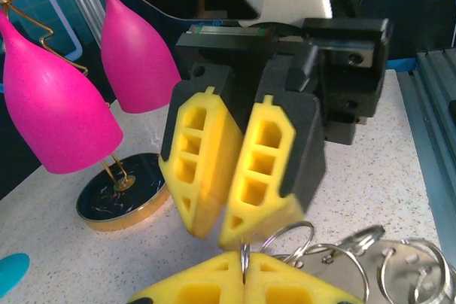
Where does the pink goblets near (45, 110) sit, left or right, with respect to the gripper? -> Left.
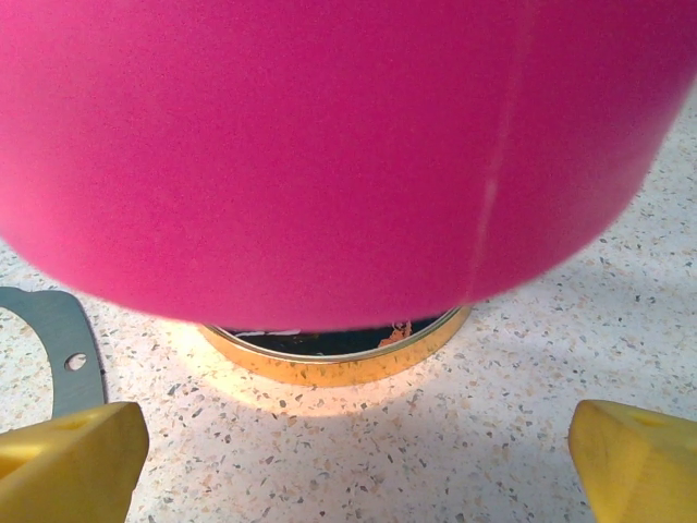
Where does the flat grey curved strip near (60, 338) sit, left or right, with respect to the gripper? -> Left.
